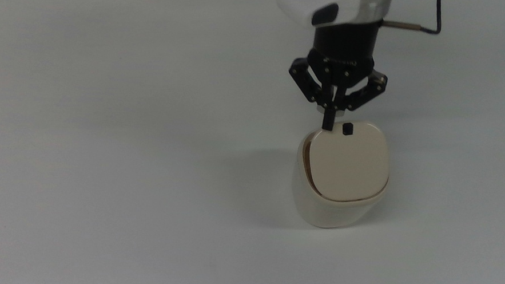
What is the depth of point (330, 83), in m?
0.66
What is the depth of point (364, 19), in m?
0.57
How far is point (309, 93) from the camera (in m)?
0.69
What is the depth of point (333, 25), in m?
0.59
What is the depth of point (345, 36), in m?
0.59
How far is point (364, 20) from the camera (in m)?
0.57
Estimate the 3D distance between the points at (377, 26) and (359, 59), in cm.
4.2
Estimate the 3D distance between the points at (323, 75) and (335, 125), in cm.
8.9
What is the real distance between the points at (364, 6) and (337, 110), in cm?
16.8
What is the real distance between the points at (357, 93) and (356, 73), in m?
0.05
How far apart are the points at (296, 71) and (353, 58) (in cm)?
8.8
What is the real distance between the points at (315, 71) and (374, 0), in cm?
13.4
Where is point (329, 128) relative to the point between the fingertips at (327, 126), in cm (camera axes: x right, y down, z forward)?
0.0, 0.4, -1.1
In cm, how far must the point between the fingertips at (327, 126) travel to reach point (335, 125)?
1.6
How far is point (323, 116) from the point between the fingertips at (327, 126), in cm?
2.2
